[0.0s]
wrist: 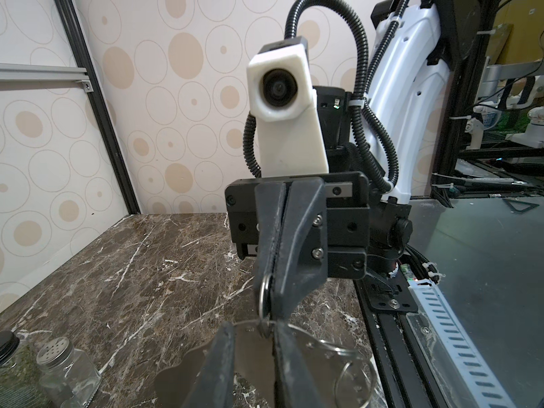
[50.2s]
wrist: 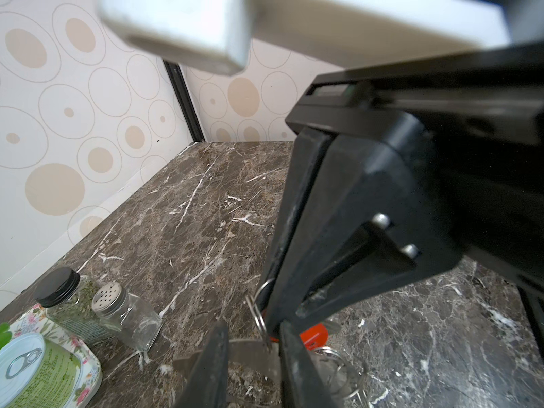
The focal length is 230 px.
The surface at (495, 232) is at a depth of 7.6 centimetres.
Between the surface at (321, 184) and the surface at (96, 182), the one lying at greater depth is the surface at (96, 182).
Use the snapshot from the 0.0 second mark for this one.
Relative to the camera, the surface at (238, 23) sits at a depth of 58.5 centimetres.
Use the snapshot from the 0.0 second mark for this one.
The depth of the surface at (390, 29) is 28.4 centimetres.
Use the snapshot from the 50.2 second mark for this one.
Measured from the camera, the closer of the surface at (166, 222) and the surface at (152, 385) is the surface at (152, 385).
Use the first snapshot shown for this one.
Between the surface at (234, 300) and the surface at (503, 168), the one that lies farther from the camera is the surface at (503, 168).
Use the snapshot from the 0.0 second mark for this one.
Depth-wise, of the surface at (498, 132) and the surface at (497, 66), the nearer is the surface at (497, 66).
